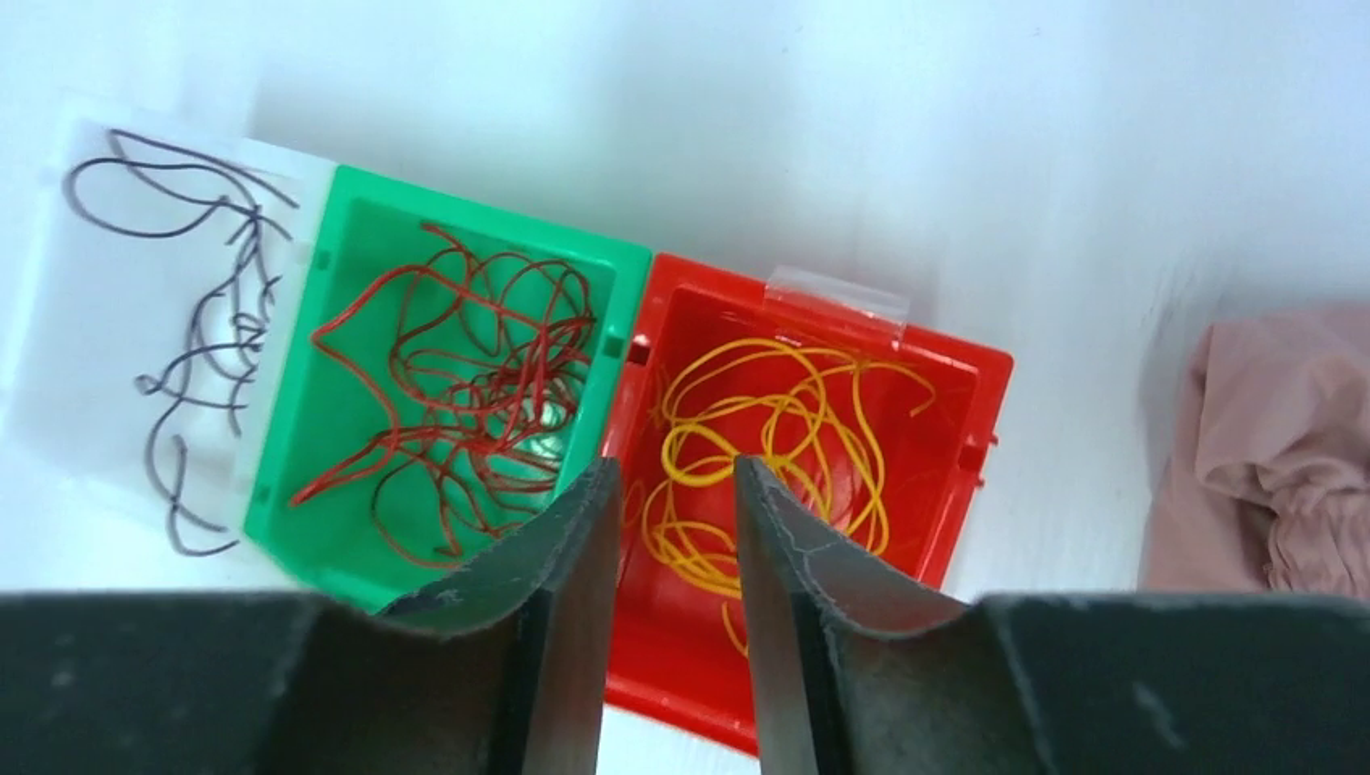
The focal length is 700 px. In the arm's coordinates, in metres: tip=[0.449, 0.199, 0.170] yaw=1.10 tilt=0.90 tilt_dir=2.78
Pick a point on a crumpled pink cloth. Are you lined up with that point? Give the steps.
Crumpled pink cloth: pixel (1277, 454)
Spot straight below the gripper: (728, 431)
Gap right in the picture ≈ 0.183 m
Gap up in the picture ≈ -0.005 m
Picture right, in the arm's axes = (cos(yaw), sin(yaw)) = (cos(1.10), sin(1.10)) = (0.454, 0.891)
Picture up, in the arm's axes = (-sin(yaw), cos(yaw)) = (-0.891, 0.454)
Move = gap right * picture right + gap up * picture up = 0.183 * (0.454, 0.891) + (-0.005) * (-0.891, 0.454) = (0.088, 0.161) m
Target = tip + move = (0.449, 0.199) + (0.088, 0.161) = (0.537, 0.360) m
Length of the move = sqrt(0.088^2 + 0.161^2) = 0.183 m
Lined up (within 0.02 m)? 0.183 >= 0.02, so no
